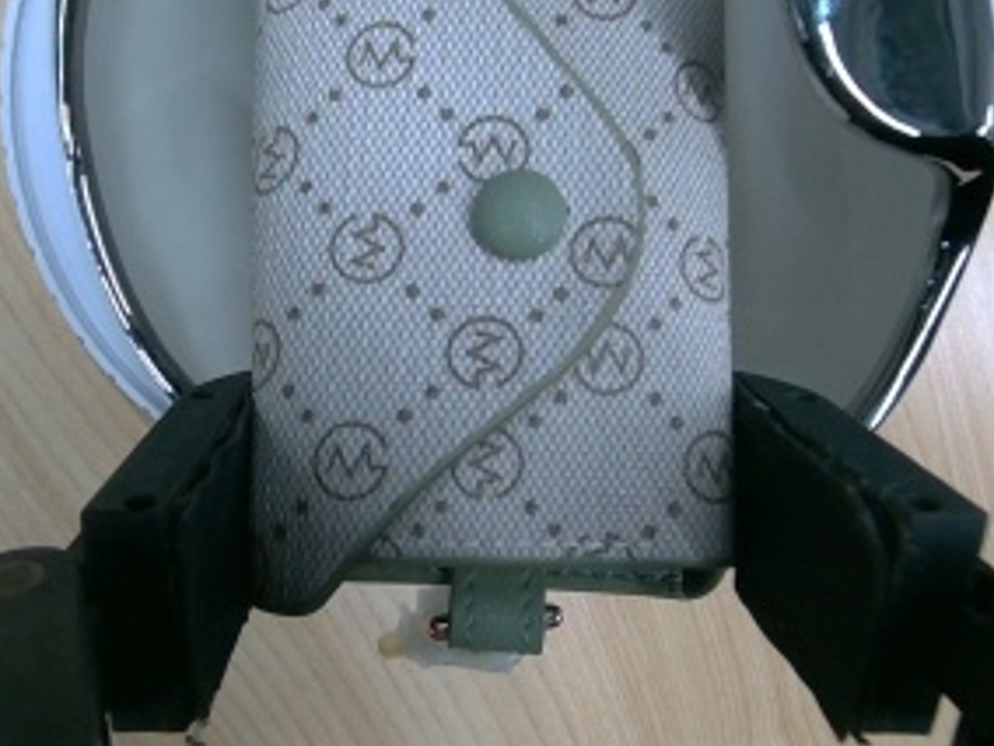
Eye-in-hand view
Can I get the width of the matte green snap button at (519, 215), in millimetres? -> Just about 10 mm.
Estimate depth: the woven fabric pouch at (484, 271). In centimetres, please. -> 8.2 cm or so.
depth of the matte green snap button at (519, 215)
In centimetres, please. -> That's 8.2 cm.
